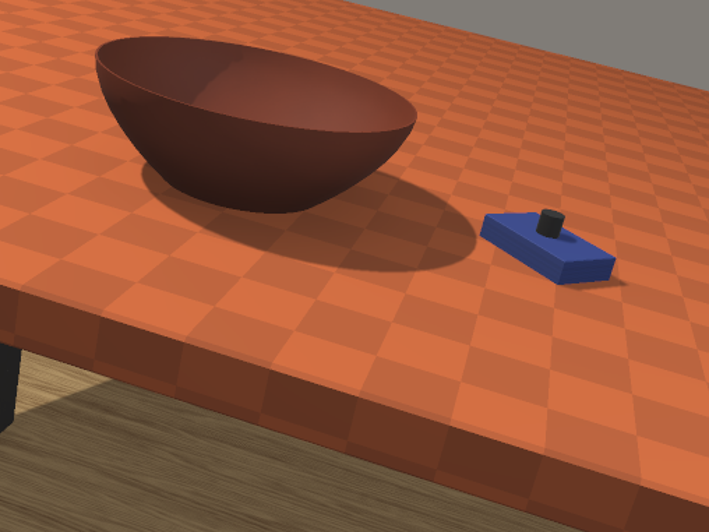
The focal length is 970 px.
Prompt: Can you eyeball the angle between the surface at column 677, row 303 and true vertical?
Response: About 90 deg

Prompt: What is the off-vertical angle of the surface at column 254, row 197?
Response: About 45 deg

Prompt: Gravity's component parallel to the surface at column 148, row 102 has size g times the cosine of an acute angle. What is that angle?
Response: About 12 deg

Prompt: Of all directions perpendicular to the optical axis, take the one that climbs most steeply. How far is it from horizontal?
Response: About 68 deg

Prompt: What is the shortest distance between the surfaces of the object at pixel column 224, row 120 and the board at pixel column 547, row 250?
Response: About 6.7 cm

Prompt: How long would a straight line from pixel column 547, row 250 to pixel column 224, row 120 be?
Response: About 19.7 cm

